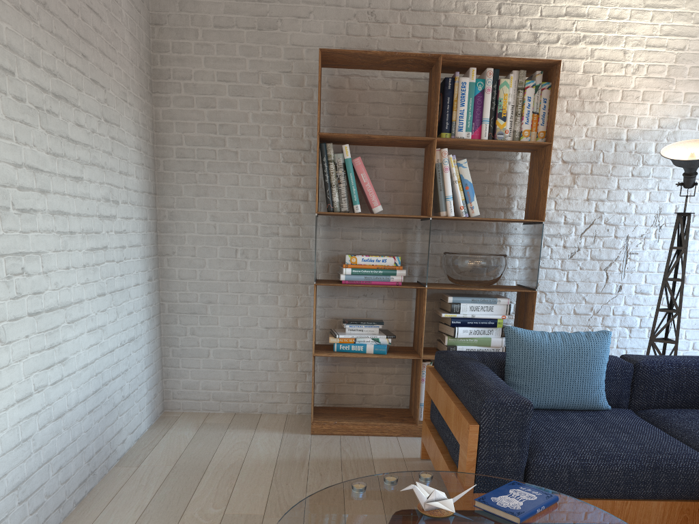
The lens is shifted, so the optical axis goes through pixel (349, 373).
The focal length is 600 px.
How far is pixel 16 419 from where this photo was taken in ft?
6.88

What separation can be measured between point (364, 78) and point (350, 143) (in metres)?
0.42

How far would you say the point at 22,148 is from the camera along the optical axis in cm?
209

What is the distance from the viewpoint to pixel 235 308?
12.8 feet

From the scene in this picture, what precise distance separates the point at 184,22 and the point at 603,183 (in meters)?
2.75

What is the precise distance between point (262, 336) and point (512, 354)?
173cm

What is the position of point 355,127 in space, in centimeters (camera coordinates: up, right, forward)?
(151, 4, 367)

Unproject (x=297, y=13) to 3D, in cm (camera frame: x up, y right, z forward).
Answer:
(212, -31, 351)

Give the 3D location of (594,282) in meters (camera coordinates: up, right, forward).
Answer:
(0.60, 1.62, 3.94)

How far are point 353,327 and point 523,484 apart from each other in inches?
75.0

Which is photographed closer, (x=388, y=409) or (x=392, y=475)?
(x=392, y=475)

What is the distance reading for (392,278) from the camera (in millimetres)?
3551

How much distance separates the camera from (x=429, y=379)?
3124 millimetres

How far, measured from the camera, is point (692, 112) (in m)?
3.71

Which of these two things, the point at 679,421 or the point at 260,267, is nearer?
the point at 679,421

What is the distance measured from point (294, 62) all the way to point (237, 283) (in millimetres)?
1375

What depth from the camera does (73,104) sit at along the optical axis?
2.49 m

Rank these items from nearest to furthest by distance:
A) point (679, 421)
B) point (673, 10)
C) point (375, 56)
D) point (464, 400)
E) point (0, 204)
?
point (0, 204), point (464, 400), point (679, 421), point (375, 56), point (673, 10)

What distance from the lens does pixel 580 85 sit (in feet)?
12.0

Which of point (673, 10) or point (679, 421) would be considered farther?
point (673, 10)

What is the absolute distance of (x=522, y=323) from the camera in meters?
3.74

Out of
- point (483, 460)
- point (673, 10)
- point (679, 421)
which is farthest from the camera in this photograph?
point (673, 10)

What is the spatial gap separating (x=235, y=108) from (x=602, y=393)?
8.78 feet
